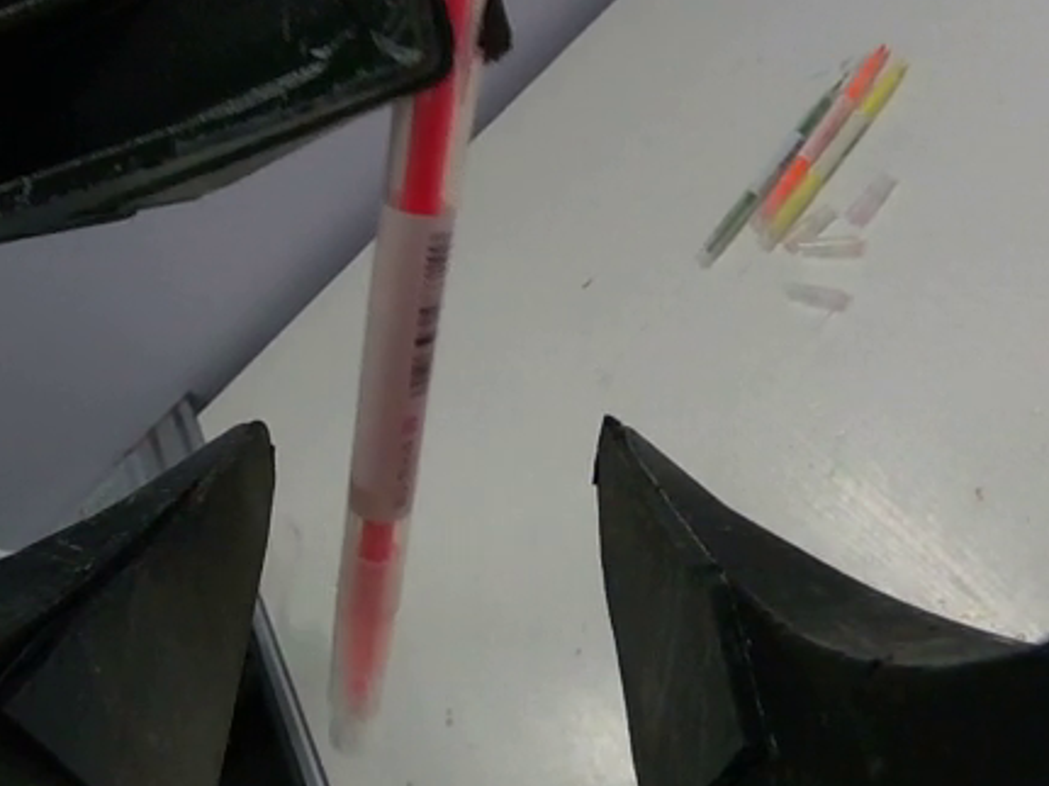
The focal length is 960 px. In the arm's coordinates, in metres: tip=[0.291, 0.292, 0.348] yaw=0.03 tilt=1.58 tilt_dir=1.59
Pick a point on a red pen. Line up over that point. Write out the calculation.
Red pen: pixel (432, 125)
Where the gripper would land: (430, 444)
Gap right in the picture ≈ 0.030 m
Gap up in the picture ≈ 0.011 m
Picture right, in the arm's axes = (cos(yaw), sin(yaw)) = (cos(0.03), sin(0.03)) = (1.000, 0.030)
Picture up, in the arm's axes = (-sin(yaw), cos(yaw)) = (-0.030, 1.000)
Move = gap right × picture right + gap up × picture up = 0.030 × (1.000, 0.030) + 0.011 × (-0.030, 1.000) = (0.030, 0.012) m
New position = tip + move = (0.291, 0.292) + (0.030, 0.012) = (0.321, 0.304) m
Length of the move = √(0.030² + 0.012²) = 0.032 m
Already lined up (within 0.02 m)? 0.032 ≥ 0.02, so no
